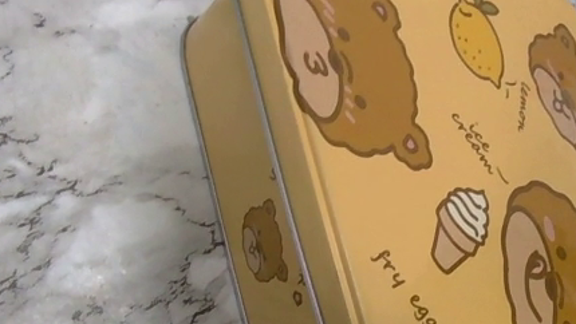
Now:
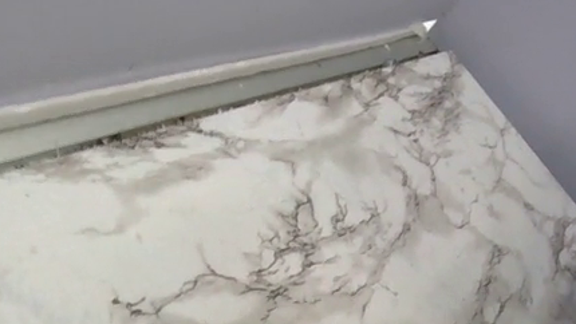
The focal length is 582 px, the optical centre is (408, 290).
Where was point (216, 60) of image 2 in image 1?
out of view
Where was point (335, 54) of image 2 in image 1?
out of view
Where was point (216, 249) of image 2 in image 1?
out of view
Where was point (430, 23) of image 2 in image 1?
out of view
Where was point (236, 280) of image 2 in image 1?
out of view
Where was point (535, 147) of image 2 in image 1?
out of view
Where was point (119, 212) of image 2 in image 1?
out of view
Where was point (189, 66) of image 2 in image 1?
out of view
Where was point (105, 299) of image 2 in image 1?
out of view
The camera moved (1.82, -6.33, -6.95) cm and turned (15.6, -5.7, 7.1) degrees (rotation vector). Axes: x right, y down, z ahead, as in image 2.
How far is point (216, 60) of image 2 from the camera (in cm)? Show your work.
Same point in image 1: out of view, so can't triangulate
Depth: about 39.1 cm
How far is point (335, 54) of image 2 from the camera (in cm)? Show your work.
Same point in image 1: out of view, so can't triangulate
Depth: about 48.2 cm
